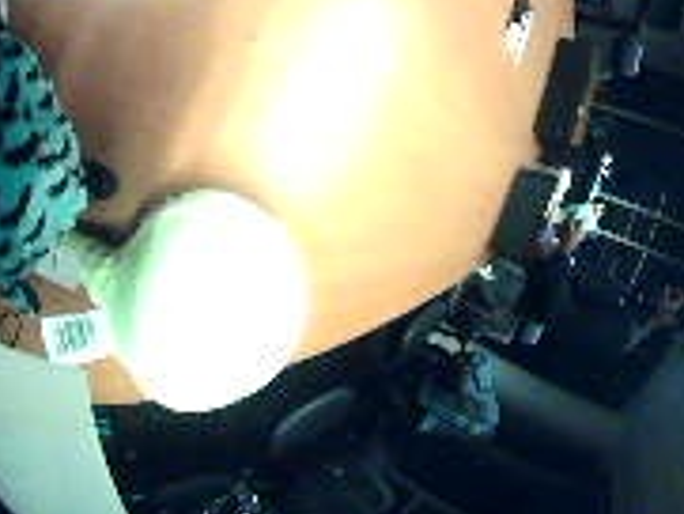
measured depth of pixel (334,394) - 1.353 m.
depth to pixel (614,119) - 3.027 m.
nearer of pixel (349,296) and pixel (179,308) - Pixel (179,308).
